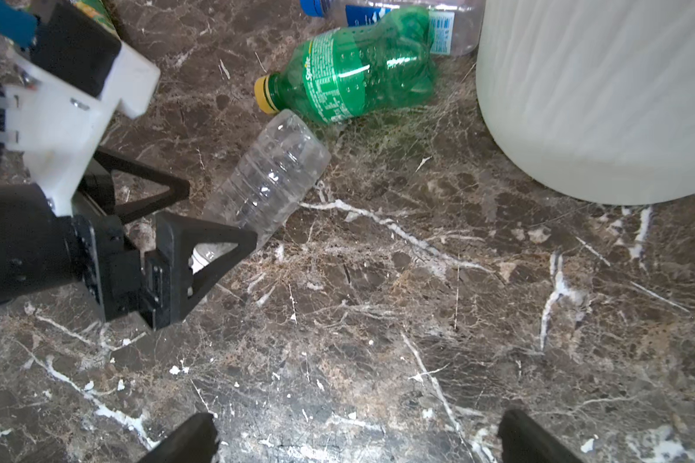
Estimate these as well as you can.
Is the gripper's fingertip position short of the yellow cap seen at (262, 91) after moving 10 centimeters forward? (yes/no) yes
In this image, should the gripper shift left or right to narrow the gap between itself and the yellow cap seen at (262, 91)? left
If the gripper moved straight forward, would it pass the green bottle at a distance of at most 4 centimeters? (yes/no) no
